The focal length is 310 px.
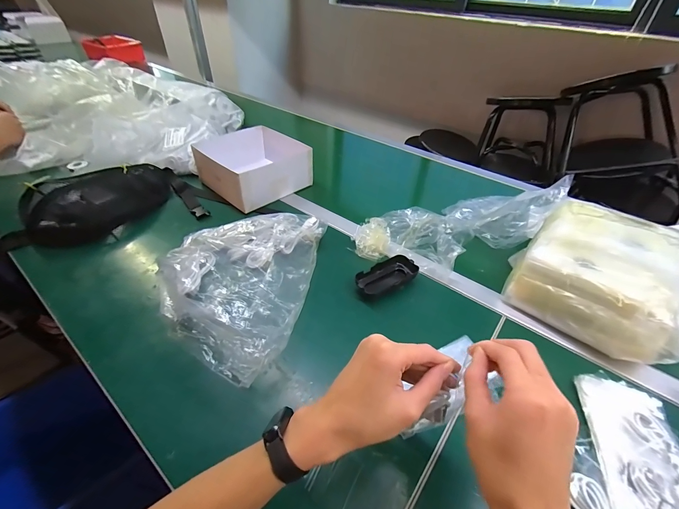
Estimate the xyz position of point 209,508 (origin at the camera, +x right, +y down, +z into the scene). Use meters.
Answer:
(-0.104, 0.204, 0.249)

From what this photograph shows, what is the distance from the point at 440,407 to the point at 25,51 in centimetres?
224.5

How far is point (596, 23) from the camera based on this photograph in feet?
4.046

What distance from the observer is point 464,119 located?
2044 millimetres

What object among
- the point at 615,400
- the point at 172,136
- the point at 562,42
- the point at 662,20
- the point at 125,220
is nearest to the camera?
the point at 615,400

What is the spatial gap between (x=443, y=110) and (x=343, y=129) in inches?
29.18

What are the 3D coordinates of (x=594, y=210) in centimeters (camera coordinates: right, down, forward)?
(42.3, -7.2, 51.5)

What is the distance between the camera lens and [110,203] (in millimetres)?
638

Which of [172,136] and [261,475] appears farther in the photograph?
[172,136]

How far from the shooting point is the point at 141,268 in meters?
0.547

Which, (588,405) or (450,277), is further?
(450,277)

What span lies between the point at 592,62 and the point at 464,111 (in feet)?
2.143

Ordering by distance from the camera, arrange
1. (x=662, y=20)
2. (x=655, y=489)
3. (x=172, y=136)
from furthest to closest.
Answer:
(x=662, y=20)
(x=172, y=136)
(x=655, y=489)

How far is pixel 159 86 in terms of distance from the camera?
0.987m

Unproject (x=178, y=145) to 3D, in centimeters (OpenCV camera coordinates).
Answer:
(-39.9, -27.1, 77.3)

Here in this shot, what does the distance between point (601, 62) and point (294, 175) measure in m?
1.771

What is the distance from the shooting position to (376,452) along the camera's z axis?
0.341 meters

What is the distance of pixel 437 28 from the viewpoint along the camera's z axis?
1842 millimetres

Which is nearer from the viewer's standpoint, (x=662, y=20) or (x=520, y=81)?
(x=662, y=20)

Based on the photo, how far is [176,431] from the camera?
14.24 inches

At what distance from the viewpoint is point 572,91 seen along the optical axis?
3.807ft

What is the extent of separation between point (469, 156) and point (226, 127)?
108.7cm

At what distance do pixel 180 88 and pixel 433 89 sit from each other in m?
1.680
